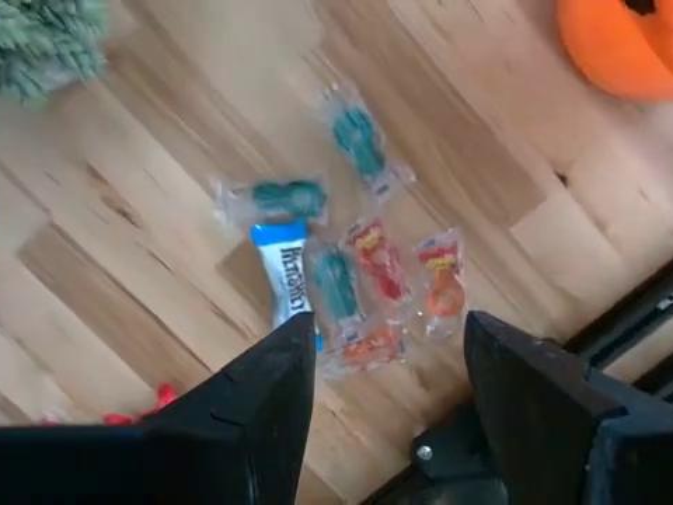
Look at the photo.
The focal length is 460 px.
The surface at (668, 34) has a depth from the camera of 0.15m.
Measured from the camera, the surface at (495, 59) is 0.28m away.
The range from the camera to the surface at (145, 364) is 0.33m.
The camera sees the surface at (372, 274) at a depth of 0.31m.
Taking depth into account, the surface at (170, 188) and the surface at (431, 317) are 0.20m apart.
